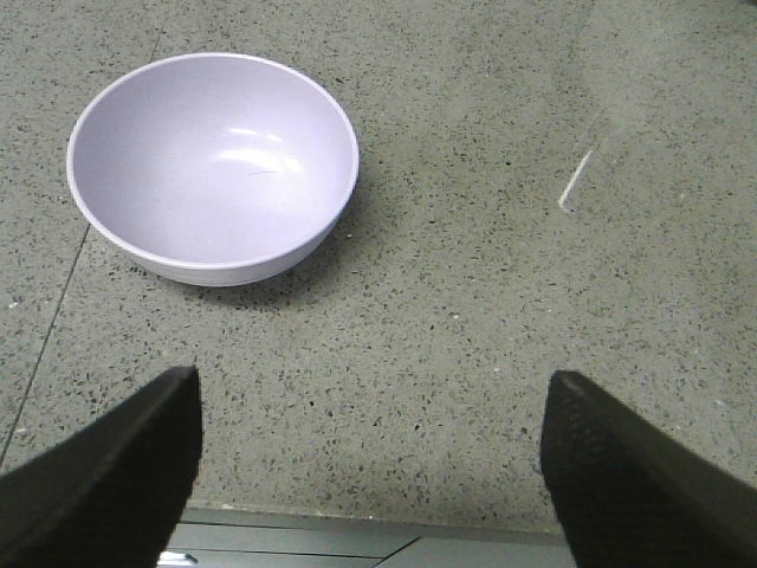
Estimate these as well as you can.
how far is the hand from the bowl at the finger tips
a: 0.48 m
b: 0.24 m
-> b: 0.24 m
